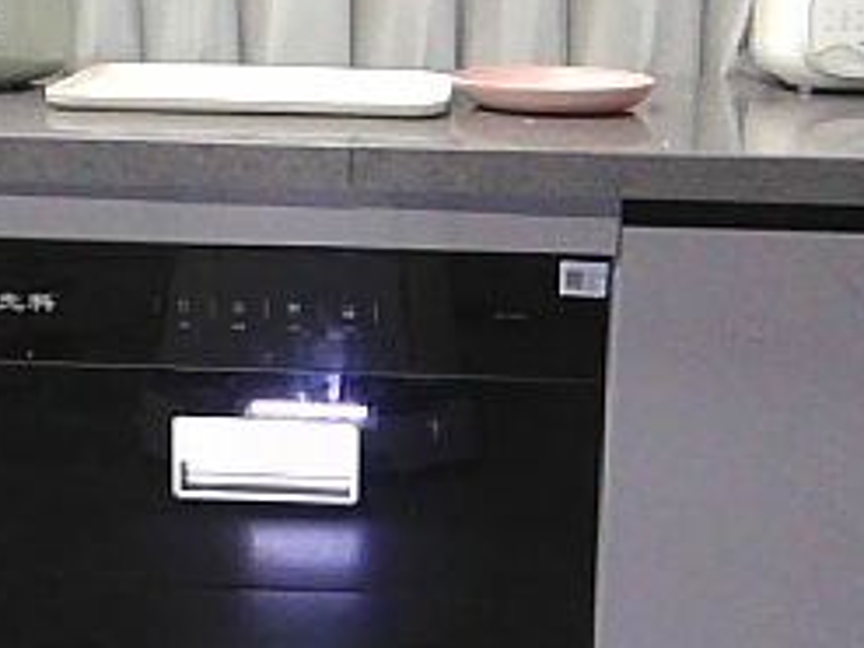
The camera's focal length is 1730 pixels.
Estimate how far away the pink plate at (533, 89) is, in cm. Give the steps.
Physical size ≈ 18.2 cm
Opposite edges: (459, 89), (652, 89)
Size in the image = 652 - 459 = 193 px
Depth = focal length × physical size / size in the image = 1730 × 18.2 / 193 = 163.1 cm
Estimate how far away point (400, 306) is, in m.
1.486
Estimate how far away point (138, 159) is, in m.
1.446
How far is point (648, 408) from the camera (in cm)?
149.9
